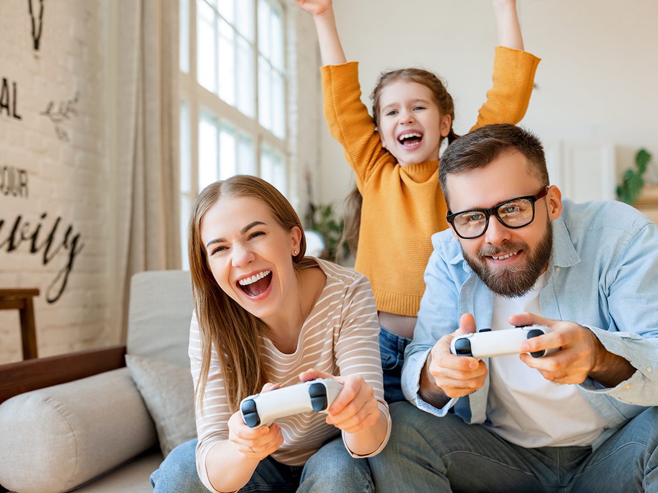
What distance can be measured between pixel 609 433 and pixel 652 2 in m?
6.69

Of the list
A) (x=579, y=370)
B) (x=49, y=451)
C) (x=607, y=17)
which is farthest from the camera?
(x=607, y=17)

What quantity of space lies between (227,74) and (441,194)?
3.66 metres

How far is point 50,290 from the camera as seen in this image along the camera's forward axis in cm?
300

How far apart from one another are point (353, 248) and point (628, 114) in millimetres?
5636

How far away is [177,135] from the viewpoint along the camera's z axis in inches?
148

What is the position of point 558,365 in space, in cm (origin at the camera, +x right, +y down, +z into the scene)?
(36, 19, 102)

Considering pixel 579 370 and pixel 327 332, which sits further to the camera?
pixel 327 332

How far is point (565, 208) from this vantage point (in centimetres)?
153

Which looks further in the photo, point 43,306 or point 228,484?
point 43,306

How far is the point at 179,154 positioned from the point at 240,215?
2.61m

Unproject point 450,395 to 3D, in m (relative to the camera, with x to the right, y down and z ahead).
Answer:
(0.22, 0.27, 1.21)

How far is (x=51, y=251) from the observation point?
3.00 metres

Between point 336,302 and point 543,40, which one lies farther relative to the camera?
point 543,40

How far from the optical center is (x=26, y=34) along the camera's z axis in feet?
9.38

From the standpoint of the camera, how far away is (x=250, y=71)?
5711mm

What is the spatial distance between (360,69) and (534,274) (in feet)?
20.0

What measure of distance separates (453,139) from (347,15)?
5775mm

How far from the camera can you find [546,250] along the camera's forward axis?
1.41 metres

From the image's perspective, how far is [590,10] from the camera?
22.6ft

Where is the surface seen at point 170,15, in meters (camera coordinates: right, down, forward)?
(-0.90, -1.31, 3.78)

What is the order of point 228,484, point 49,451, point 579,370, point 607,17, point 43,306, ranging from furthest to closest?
1. point 607,17
2. point 43,306
3. point 49,451
4. point 228,484
5. point 579,370

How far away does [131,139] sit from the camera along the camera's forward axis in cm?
339
